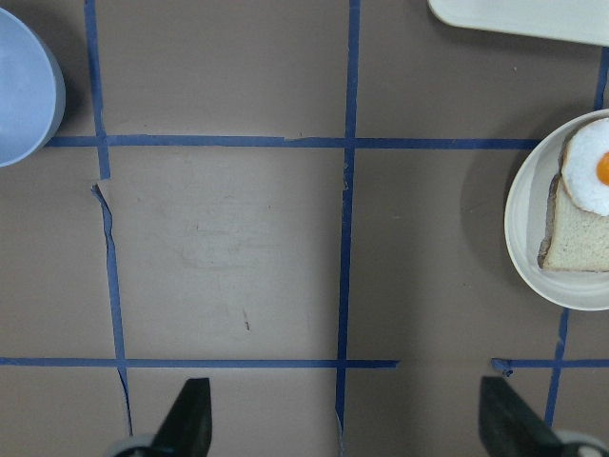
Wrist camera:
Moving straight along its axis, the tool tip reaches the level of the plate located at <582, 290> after 297 millimetres.
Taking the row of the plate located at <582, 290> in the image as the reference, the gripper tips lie below it.
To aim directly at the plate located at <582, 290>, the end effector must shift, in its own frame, down.
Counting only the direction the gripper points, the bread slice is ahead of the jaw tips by 282 millimetres.
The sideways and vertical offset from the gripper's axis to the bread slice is 252 millimetres to the right and 14 millimetres up.
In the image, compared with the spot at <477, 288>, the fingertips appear lower.
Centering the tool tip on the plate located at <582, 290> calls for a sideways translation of 272 millimetres to the right.
